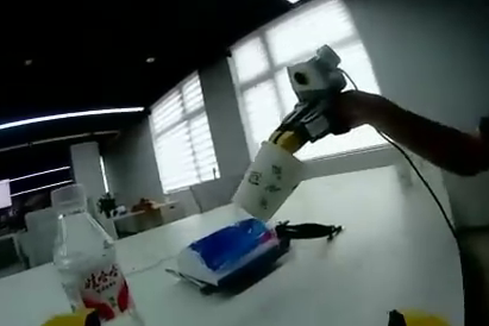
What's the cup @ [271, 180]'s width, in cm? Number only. 6
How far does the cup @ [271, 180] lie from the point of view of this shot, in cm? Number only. 29
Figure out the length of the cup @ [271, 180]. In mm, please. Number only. 85
